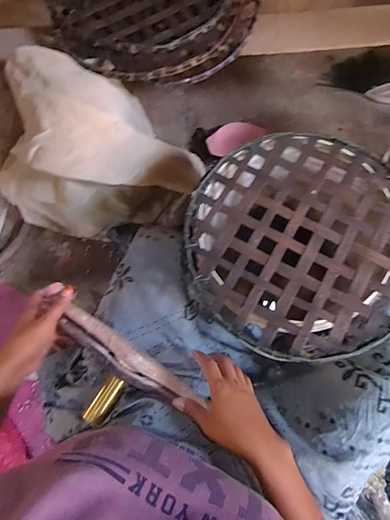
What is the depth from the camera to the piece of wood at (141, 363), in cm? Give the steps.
Edge pixels: (68, 307), (205, 407)
Actual size across the view: about 25.3 cm
Size in pixels = sqrt((205 - 68)^2 + (407 - 307)^2) = 170 px
Focal length: about 340 px
Depth = focal length * actual size / size in pixels = 340 * 25.3 / 170 = 50.6 cm
